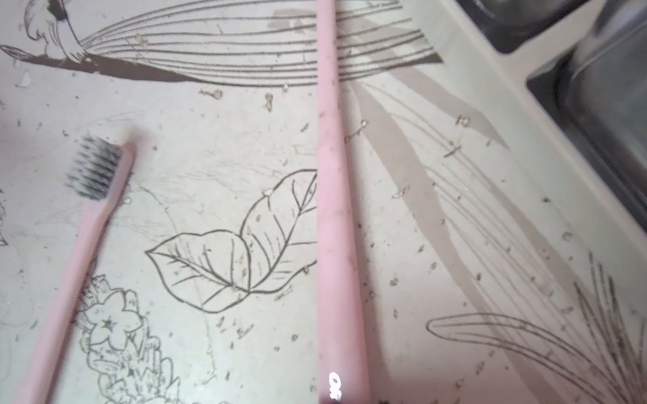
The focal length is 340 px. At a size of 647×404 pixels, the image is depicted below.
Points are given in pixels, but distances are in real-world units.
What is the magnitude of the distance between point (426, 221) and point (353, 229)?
0.88 inches

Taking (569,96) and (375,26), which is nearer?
(569,96)

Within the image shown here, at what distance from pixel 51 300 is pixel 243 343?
7.7 cm

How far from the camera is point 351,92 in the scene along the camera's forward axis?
11.9 centimetres

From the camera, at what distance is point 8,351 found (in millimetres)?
130

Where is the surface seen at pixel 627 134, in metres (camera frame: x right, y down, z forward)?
(0.070, -0.014, 0.076)

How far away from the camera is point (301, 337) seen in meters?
0.104

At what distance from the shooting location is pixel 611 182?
76 mm

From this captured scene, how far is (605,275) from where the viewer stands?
0.287 ft

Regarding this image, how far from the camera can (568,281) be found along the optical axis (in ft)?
0.293

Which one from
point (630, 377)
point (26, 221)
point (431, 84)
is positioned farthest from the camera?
point (26, 221)

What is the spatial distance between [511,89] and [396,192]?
0.040 m

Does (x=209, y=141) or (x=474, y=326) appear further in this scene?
(x=209, y=141)

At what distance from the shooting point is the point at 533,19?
0.091 metres

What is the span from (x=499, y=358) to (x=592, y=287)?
31 millimetres

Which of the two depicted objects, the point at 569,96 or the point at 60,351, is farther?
the point at 60,351

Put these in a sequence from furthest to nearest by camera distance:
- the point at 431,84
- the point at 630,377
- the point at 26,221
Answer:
the point at 26,221, the point at 431,84, the point at 630,377

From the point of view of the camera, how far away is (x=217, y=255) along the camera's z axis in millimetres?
118

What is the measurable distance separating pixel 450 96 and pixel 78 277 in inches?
5.41

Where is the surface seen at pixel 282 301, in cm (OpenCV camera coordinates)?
(-1.3, 3.0, 10.8)

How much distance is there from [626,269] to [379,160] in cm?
7.0

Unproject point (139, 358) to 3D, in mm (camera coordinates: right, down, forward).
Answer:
(-61, 49, 116)

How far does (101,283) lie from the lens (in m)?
0.126
